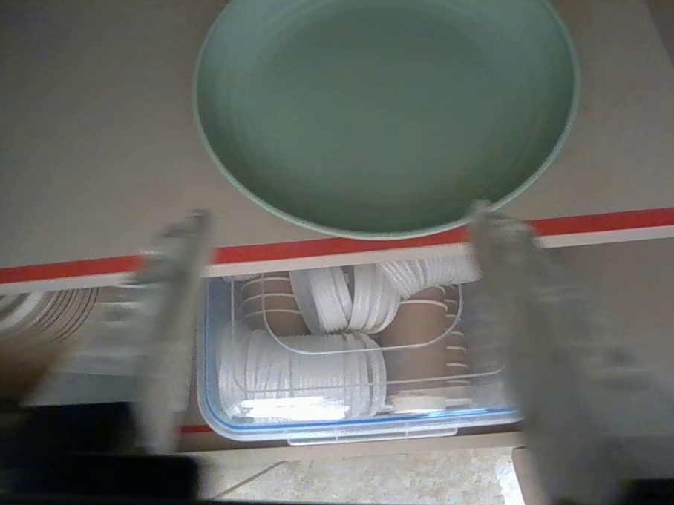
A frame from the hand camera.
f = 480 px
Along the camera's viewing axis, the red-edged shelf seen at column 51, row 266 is 25.3 cm out.
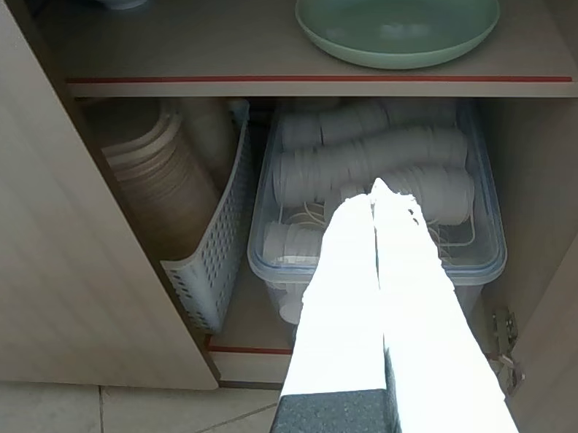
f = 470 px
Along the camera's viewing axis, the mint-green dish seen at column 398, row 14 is 52.1 cm out.
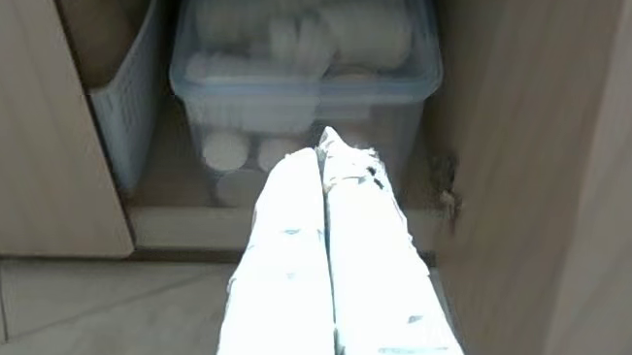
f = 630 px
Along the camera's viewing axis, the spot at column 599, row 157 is 44.2 cm out.
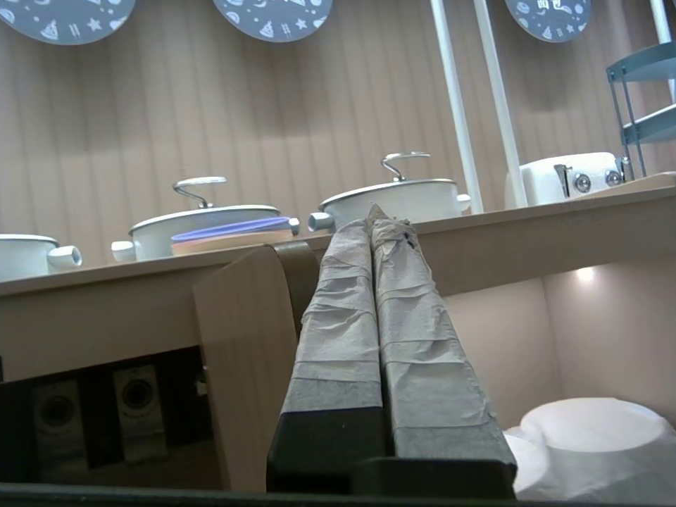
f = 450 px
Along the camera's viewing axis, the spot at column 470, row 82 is 148.5 cm out.
